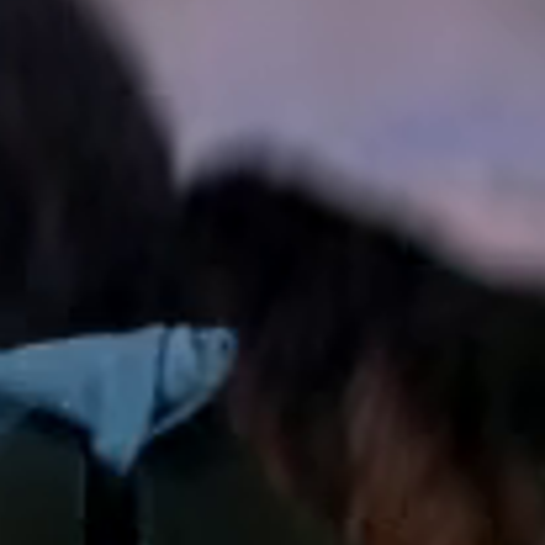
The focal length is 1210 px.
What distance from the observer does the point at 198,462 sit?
158 mm

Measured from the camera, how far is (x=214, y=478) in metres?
0.153

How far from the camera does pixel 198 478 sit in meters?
0.152

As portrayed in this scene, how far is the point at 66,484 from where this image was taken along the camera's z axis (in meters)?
0.149
